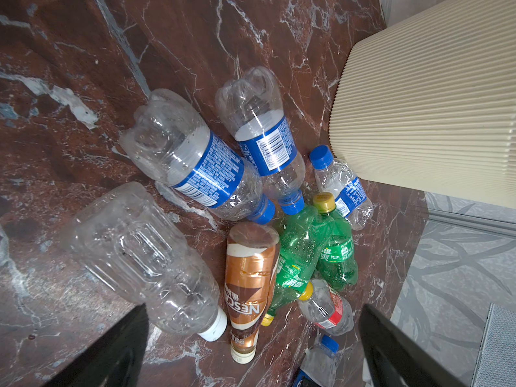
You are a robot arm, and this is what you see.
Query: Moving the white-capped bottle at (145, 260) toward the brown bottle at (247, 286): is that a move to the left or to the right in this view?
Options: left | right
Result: right
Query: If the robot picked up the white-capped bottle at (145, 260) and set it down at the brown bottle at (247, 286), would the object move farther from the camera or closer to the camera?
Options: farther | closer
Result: farther
